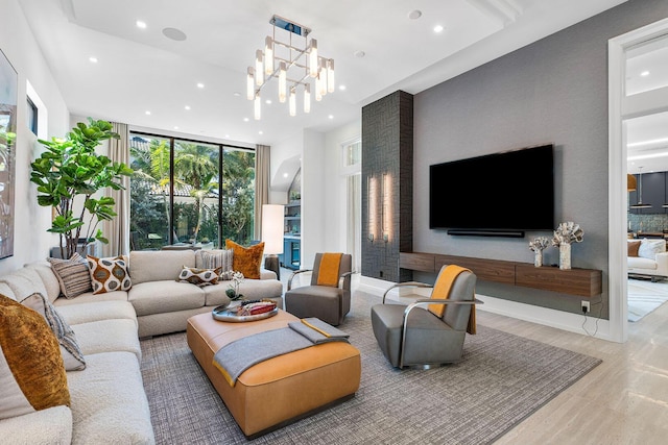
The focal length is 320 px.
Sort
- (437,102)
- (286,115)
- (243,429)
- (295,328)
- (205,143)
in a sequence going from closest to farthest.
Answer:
1. (243,429)
2. (295,328)
3. (437,102)
4. (286,115)
5. (205,143)

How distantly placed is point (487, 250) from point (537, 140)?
4.94 ft

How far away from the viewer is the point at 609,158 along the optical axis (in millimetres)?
3230

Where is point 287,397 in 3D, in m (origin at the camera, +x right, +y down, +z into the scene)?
(-0.26, 0.98, 1.77)

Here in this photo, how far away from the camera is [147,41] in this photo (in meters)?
3.55

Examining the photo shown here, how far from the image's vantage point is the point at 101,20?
3.16m

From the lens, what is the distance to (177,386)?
230cm

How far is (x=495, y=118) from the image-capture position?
424 cm

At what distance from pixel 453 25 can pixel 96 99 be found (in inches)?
229

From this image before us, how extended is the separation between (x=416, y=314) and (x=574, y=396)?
1.16m

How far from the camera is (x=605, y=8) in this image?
3.24 m

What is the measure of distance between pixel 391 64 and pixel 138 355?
416 centimetres

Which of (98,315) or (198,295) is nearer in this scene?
(98,315)

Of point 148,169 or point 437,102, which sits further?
point 148,169

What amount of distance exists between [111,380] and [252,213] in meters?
7.32

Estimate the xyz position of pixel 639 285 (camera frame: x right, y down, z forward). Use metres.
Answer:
(5.52, 1.13, 5.74)

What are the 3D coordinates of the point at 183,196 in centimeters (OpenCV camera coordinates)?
(-365, -63, 767)

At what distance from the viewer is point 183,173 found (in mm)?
7703

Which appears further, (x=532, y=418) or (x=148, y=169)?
(x=148, y=169)

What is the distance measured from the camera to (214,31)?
342 centimetres

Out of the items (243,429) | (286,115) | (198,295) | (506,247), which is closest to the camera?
(243,429)

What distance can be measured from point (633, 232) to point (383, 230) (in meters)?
9.00

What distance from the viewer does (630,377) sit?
2.44 meters
